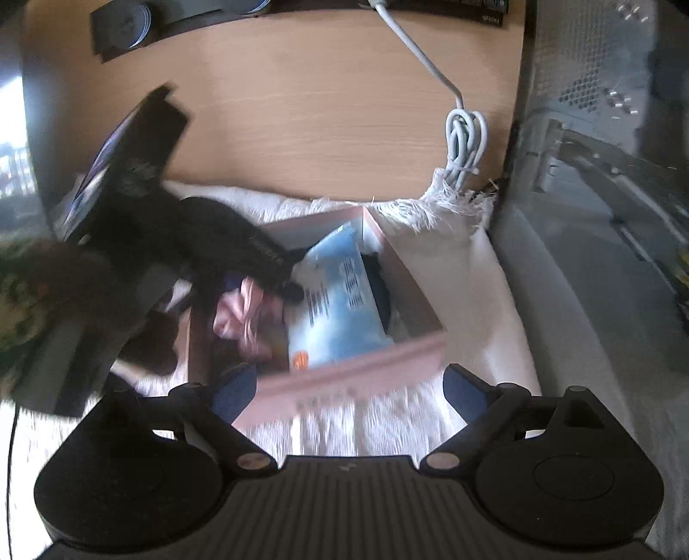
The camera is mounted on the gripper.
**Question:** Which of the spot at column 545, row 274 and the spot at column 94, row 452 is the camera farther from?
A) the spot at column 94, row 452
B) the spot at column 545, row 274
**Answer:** B

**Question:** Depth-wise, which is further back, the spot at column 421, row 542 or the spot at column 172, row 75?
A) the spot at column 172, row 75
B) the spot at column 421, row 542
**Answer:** A

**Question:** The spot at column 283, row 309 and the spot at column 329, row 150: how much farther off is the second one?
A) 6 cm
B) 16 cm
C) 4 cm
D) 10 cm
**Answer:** D

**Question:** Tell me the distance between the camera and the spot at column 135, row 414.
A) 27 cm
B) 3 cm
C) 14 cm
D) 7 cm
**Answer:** D

